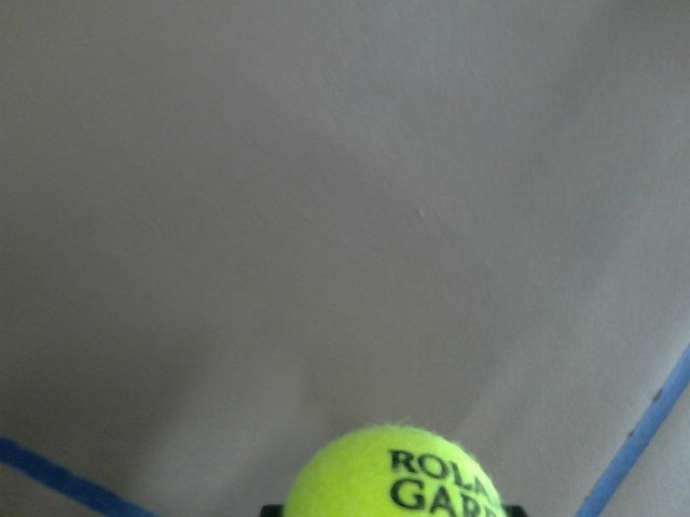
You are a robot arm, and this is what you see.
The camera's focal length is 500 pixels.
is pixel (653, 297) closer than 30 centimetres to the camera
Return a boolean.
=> True
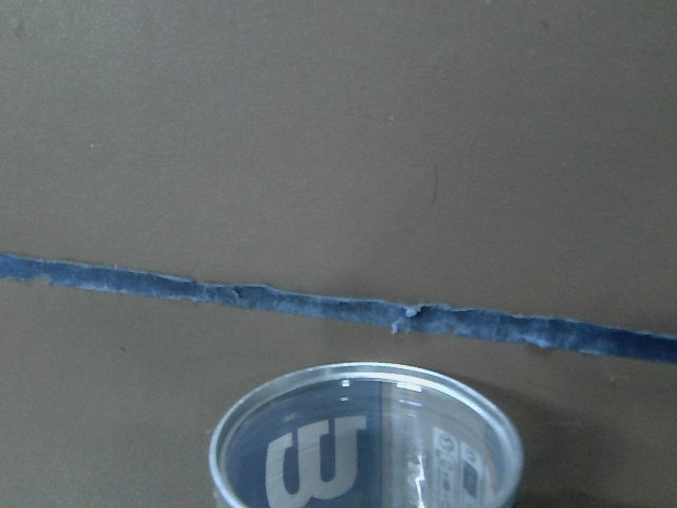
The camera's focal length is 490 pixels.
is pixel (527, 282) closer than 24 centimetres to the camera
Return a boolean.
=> True
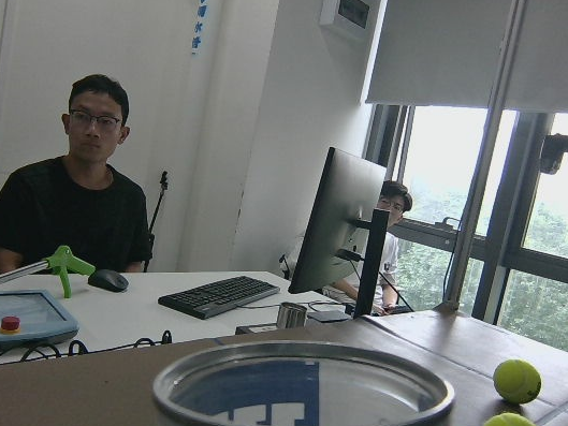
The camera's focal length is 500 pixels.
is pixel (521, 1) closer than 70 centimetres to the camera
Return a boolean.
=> False
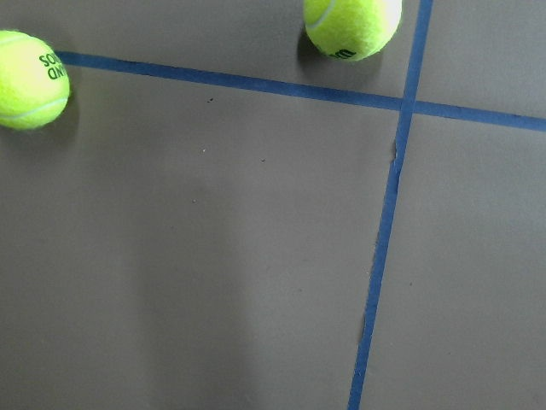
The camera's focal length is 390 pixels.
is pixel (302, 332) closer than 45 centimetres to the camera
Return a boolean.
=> True
